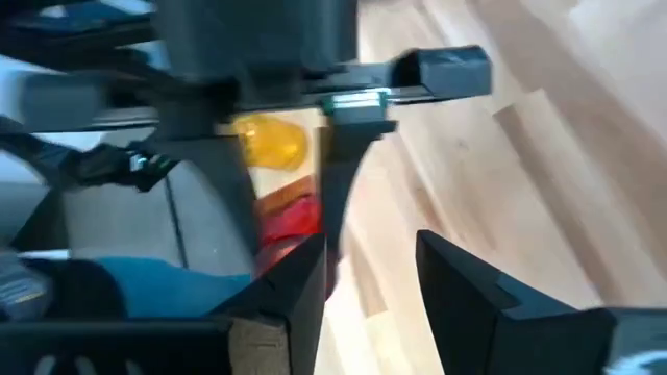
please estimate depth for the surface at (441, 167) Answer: 0.342 metres.
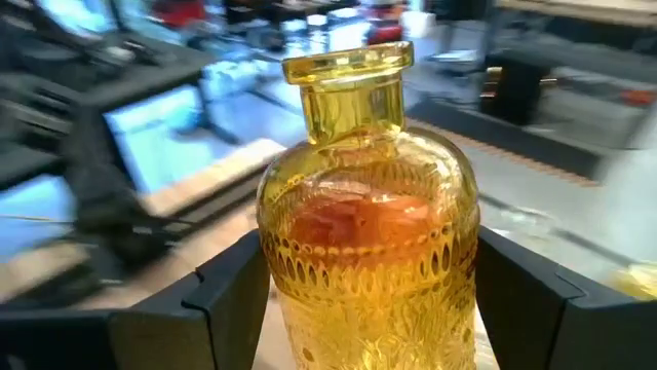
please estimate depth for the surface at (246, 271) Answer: 0.083 metres.
